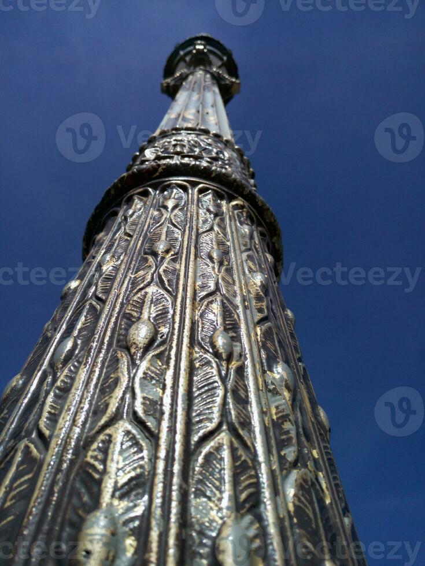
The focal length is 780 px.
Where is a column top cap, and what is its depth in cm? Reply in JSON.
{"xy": [203, 60], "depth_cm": 340.1}
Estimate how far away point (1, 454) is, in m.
1.342
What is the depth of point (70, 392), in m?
1.377
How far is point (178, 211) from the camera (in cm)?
183.0
